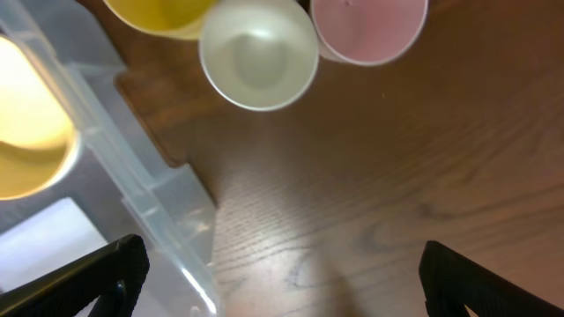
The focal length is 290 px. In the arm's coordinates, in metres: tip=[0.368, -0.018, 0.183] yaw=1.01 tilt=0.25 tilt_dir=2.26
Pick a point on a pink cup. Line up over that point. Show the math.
Pink cup: at (368, 29)
Spot straight below the gripper: (264, 155)
Error right in the image ≈ 0.096 m
Error up in the image ≈ 0.119 m
Image right, in the arm's axes = (cos(yaw), sin(yaw)) = (cos(1.01), sin(1.01)) = (0.532, 0.847)
Image up, in the arm's axes = (-sin(yaw), cos(yaw)) = (-0.847, 0.532)
Move = error right × image right + error up × image up = 0.096 × (0.532, 0.847) + 0.119 × (-0.847, 0.532) = (-0.050, 0.145) m
Target = tip + move = (0.368, -0.018) + (-0.050, 0.145) = (0.318, 0.127) m
Length of the move = √((-0.050)² + 0.145²) = 0.153 m
Lined up already (within 0.02 m)? 0.153 ≥ 0.02, so no
